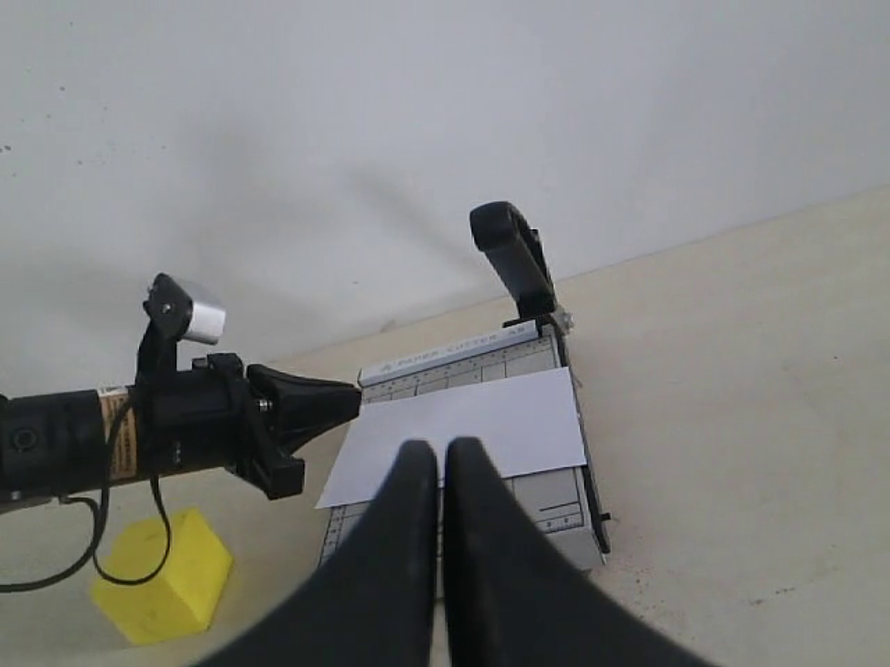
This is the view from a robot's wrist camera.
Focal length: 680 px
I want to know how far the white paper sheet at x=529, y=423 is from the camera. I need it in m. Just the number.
0.48
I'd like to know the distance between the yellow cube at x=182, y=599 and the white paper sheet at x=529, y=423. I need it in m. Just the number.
0.26
